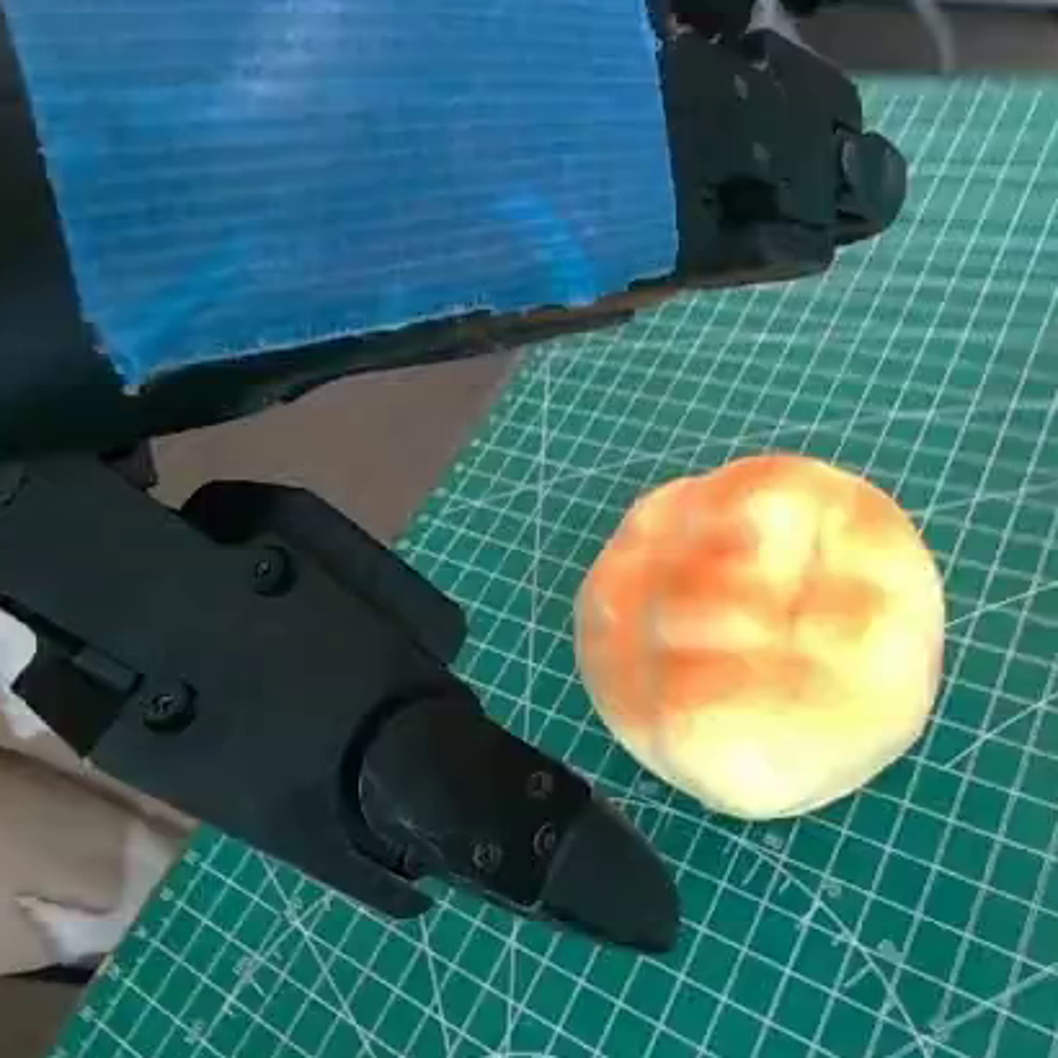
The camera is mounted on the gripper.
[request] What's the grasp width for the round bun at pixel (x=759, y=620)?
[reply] Close to 75 millimeters.
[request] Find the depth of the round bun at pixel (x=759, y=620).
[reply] I'd estimate 191 millimeters.
